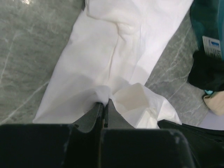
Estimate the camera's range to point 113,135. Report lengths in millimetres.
approximately 32 millimetres
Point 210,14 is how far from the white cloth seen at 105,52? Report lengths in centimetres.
approximately 24.0 centimetres
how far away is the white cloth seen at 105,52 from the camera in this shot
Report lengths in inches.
approximately 9.2 inches
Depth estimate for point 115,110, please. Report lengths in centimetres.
approximately 10.5 centimetres
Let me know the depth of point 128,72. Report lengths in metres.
approximately 0.270 metres
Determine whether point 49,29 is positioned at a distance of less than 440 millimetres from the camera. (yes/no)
yes
